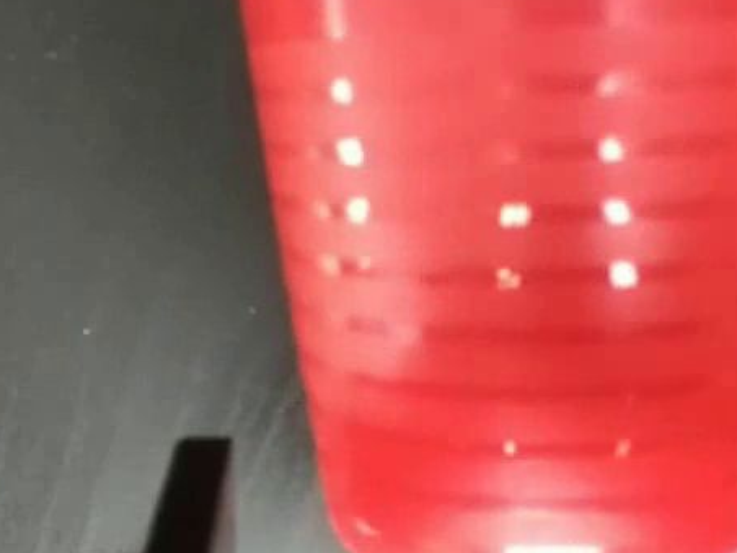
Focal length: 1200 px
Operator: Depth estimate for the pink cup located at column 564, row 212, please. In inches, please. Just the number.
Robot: 5.0
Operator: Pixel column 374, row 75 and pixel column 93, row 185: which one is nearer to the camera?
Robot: pixel column 374, row 75
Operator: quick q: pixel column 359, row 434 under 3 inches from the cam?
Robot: no
